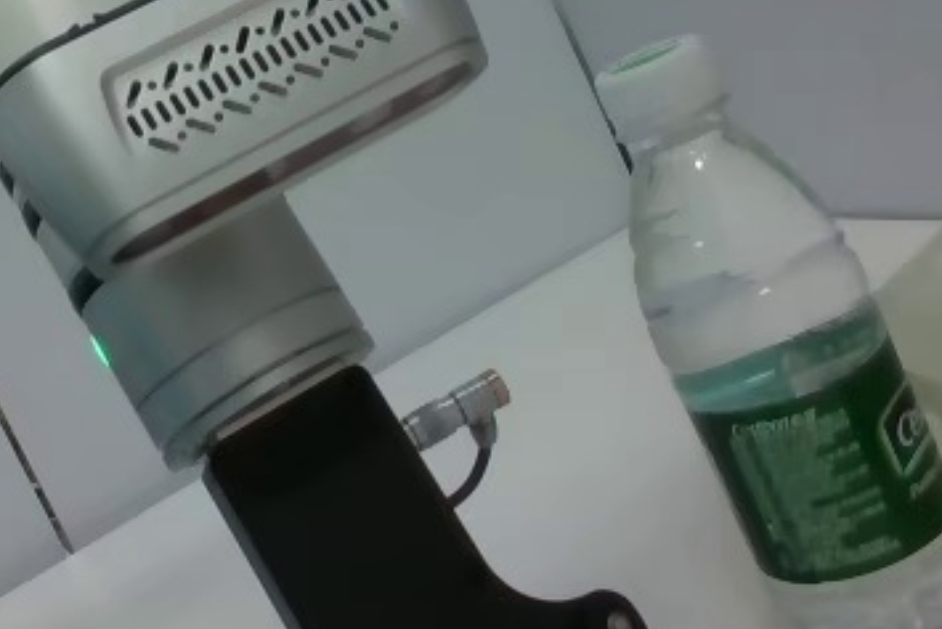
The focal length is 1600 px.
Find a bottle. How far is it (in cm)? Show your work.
Location: (776, 415)
Endpoints: (680, 397), (878, 307)
Size in the image = √((878 − 680)² + (397 − 307)²) = 217 px
True size ≈ 5.8 cm
Distance from the camera = focal length × true size ÷ size in the image = 1600 × 5.8 ÷ 217 = 42.8 cm
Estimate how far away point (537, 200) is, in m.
0.968
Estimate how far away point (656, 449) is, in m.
0.649
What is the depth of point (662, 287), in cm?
44.5
